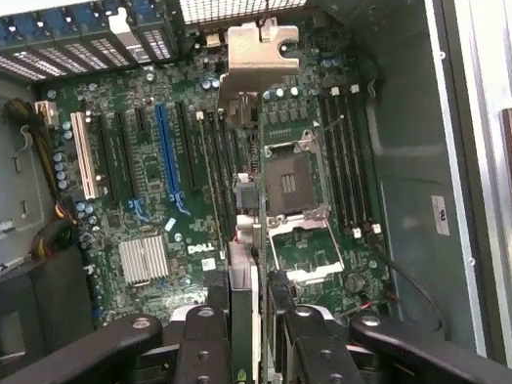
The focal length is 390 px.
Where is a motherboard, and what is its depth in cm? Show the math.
Pixel: (150, 161)
Opposite edges: (73, 205), (371, 161)
Apparent span = √((371 − 73)² + (205 − 161)²) = 301 px
Actual span ≈ 30.4 cm
Distance from the camera = focal length × actual span ÷ apparent span = 390 × 30.4 ÷ 301 = 39.4 cm
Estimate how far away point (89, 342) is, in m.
0.089
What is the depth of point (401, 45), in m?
0.298
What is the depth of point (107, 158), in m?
0.382
